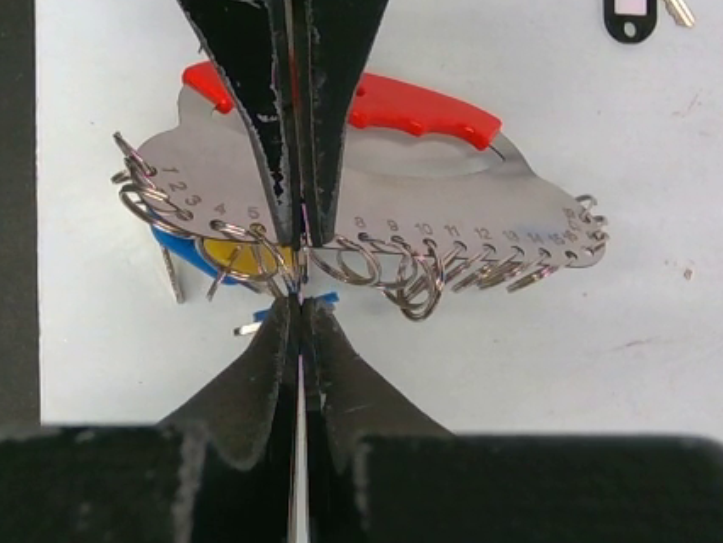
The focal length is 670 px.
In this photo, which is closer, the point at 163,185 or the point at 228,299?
the point at 163,185

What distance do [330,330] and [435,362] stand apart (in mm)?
133

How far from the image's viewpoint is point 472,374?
25.3 centimetres

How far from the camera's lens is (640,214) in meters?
0.270

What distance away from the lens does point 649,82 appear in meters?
0.272

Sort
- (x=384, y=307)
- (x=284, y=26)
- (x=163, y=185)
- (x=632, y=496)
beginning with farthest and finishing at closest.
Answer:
(x=384, y=307) > (x=163, y=185) > (x=284, y=26) > (x=632, y=496)

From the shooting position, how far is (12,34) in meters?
0.219

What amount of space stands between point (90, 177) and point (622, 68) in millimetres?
209

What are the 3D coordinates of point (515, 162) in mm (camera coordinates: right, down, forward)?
(56, -40, 246)

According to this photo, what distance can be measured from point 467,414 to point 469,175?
90 mm

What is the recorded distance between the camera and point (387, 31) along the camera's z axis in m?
0.246

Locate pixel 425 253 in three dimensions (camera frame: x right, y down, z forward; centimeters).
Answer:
(1.7, -0.5, 18.5)

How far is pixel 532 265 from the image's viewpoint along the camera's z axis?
20.1 centimetres

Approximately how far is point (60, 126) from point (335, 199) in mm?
130

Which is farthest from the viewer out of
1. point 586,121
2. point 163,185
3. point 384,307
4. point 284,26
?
point 586,121

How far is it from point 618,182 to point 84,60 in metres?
0.207

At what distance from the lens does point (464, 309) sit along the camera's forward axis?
25.2 cm

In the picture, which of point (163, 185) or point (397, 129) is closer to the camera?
point (163, 185)

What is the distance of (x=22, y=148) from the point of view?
0.721 ft

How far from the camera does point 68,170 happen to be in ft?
0.719

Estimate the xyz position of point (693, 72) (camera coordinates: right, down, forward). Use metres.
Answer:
(0.135, -0.082, 0.277)

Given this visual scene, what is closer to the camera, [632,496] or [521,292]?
[632,496]

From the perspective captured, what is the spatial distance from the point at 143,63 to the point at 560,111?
159 mm
